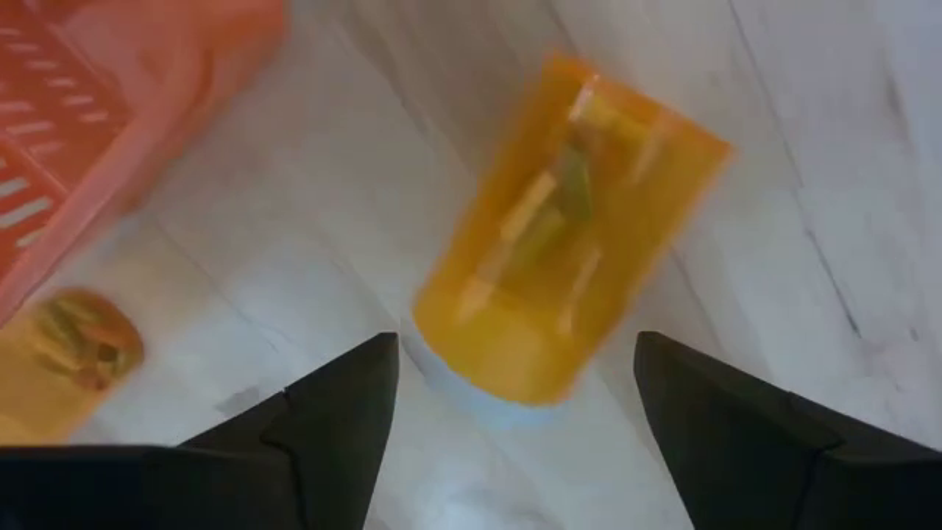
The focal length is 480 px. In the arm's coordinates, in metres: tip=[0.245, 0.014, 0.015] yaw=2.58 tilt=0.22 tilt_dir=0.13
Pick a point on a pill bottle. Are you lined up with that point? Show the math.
Pill bottle: at (567, 221)
Going straight down, the gripper lands at: (525, 304)
Gap right in the picture ≈ 0.009 m
Gap up in the picture ≈ 0.022 m
Picture right, in the arm's axes = (cos(yaw), sin(yaw)) = (cos(2.58), sin(2.58)) = (-0.846, 0.533)
Picture up, in the arm's axes = (-sin(yaw), cos(yaw)) = (-0.533, -0.846)
Move = gap right × picture right + gap up × picture up = 0.009 × (-0.846, 0.533) + 0.022 × (-0.533, -0.846) = (-0.019, -0.014) m
New position = tip + move = (0.245, 0.014) + (-0.019, -0.014) = (0.226, 0.000) m
Length of the move = √((-0.019)² + (-0.014)²) = 0.024 m
Lined up (within 0.02 m)? 0.024 ≥ 0.02, so no
